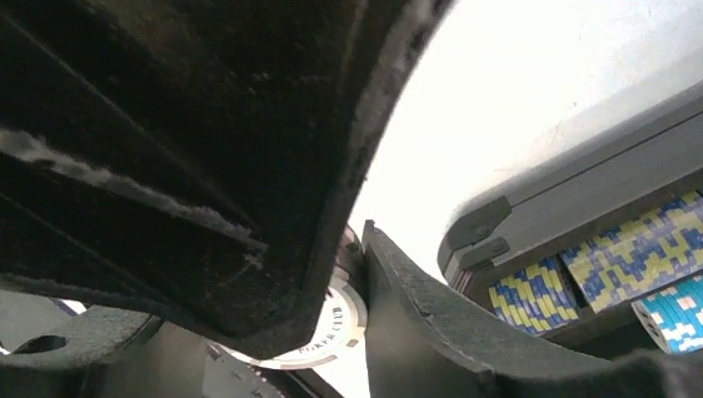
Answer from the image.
the spot at (367, 237)-to-spot at (513, 322) depth gap (millimetres)	141
the spot at (666, 134) z-depth (millimetres)	283
the spot at (232, 142) depth (from camera) (millimetres)	62
the spot at (174, 289) depth from viewpoint (millimetres)	75
